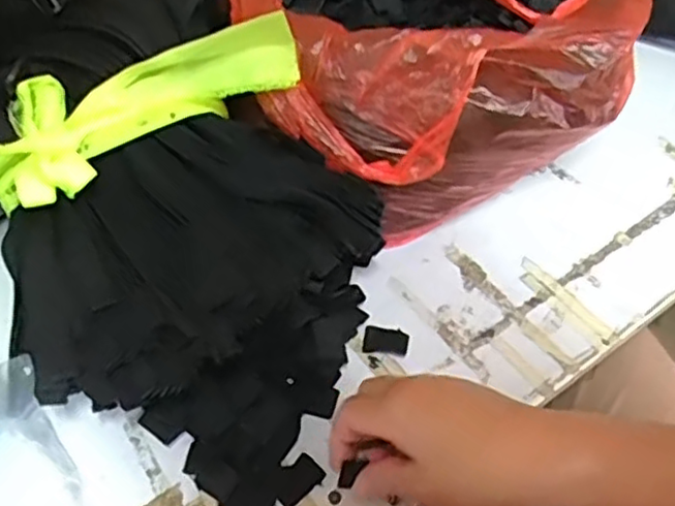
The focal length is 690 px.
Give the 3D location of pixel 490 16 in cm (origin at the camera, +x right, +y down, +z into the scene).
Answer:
(10.8, -16.7, 48.8)

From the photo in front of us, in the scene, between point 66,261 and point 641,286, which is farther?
point 641,286

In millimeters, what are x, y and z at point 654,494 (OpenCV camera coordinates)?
(148, 112, 322)

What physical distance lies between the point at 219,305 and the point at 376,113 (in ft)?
0.498

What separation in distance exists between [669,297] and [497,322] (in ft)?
0.401

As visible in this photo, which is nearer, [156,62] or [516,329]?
[156,62]

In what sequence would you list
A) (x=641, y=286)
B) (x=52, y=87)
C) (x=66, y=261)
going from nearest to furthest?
(x=66, y=261) < (x=52, y=87) < (x=641, y=286)

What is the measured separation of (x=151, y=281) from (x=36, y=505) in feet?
0.515

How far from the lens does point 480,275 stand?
0.495 m

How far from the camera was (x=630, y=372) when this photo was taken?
1.749 ft

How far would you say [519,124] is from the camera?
0.431m

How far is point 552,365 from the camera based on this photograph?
45.6 cm

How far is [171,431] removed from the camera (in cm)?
43.2

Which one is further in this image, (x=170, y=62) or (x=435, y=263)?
(x=435, y=263)

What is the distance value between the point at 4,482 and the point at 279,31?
323 mm

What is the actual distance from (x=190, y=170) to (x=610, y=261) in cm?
30.0

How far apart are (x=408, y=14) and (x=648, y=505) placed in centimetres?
36.9

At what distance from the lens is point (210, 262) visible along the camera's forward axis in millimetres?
410

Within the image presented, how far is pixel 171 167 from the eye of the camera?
43.3cm

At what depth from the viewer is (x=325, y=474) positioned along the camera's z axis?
0.420 m

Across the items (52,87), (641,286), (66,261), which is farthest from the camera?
(641,286)

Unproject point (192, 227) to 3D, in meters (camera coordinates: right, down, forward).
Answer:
(-0.087, -0.015, 0.418)

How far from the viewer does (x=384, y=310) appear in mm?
483
